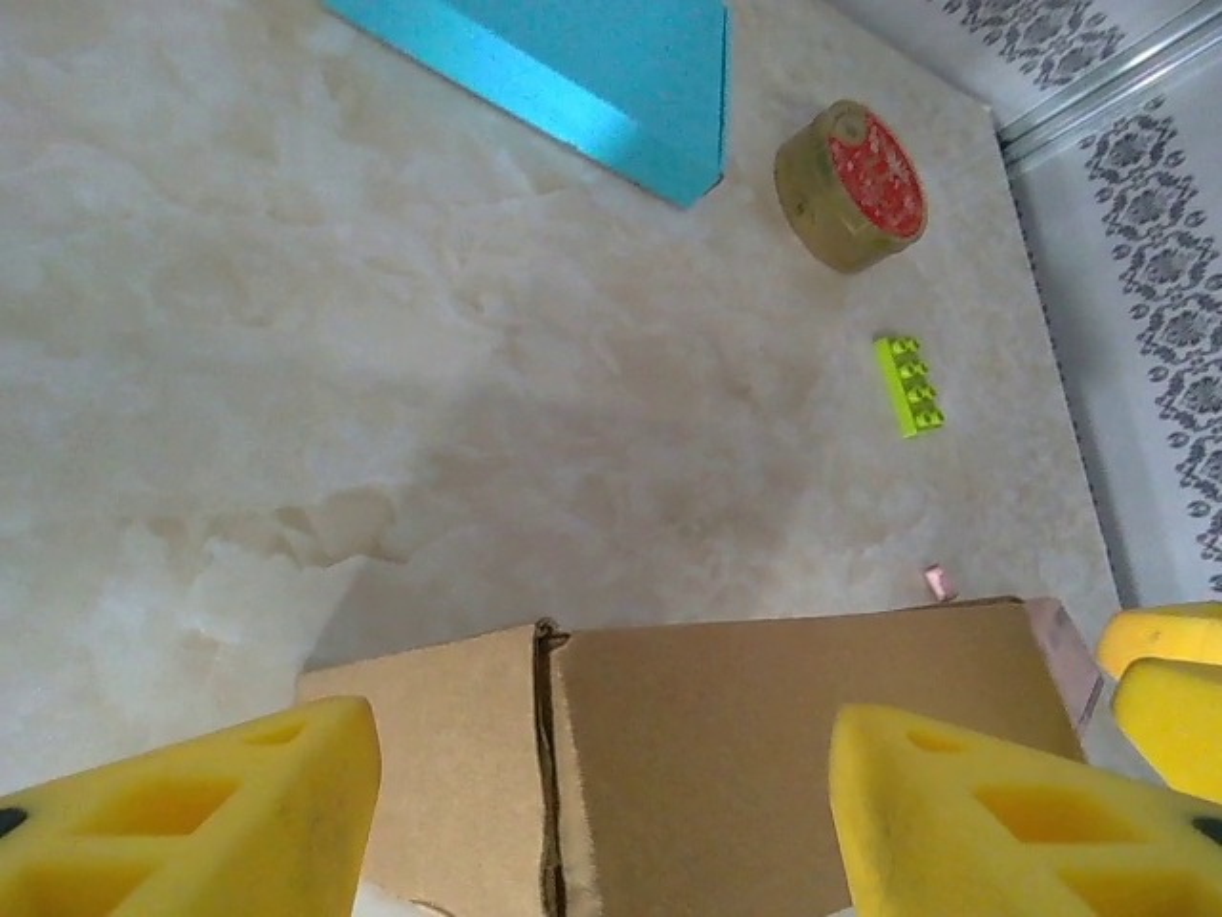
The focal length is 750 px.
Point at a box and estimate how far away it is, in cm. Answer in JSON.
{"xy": [625, 772], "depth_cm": 11.7}
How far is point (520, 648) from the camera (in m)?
0.124
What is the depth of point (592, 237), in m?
0.359
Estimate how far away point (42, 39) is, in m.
0.243
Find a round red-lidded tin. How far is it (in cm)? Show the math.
Position in the image: (850, 190)
Edge pixels: (806, 128), (893, 253)
Apparent span = √((893 − 806)² + (253 − 128)²) = 152 px
Real span ≈ 9.1 cm
Depth = focal length × real span / apparent span = 750 × 9.1 / 152 = 44.9 cm
